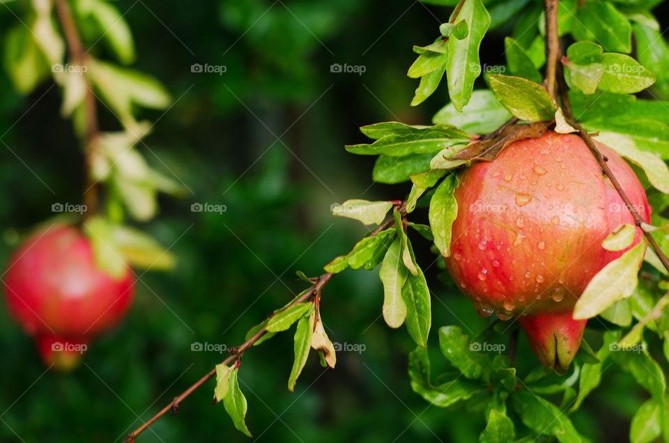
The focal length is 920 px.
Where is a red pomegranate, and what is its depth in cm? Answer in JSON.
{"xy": [539, 235], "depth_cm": 35.5}
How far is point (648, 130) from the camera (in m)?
0.40
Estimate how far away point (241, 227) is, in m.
0.79
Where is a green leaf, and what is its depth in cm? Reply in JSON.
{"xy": [410, 140], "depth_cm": 39.1}
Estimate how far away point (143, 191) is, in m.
0.59
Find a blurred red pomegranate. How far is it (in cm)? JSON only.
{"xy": [63, 293], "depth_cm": 57.6}
